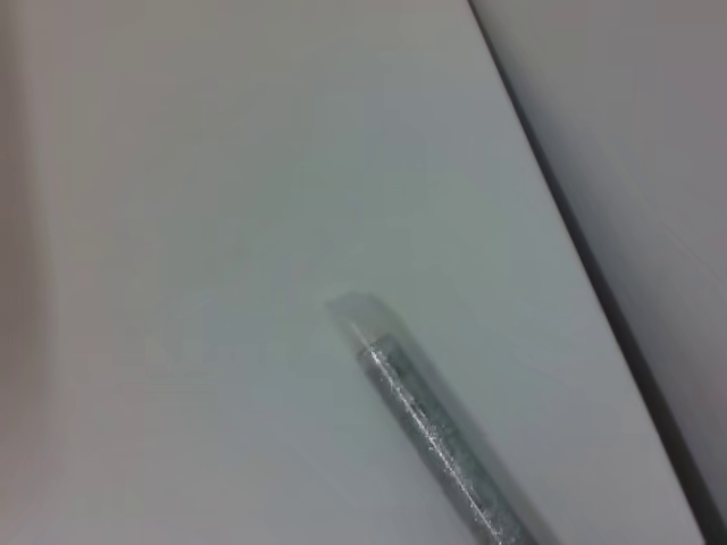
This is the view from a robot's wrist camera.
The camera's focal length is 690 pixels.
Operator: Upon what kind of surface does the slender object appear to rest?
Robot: A plain, pale flat surface
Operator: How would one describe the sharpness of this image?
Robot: Soft and somewhat blurry
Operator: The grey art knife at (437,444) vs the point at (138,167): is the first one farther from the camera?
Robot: no
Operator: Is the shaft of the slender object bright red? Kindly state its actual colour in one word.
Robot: Grey
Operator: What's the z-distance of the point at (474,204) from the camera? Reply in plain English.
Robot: That's 255 mm.
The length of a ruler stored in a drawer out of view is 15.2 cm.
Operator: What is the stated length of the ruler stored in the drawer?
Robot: 15.2 cm
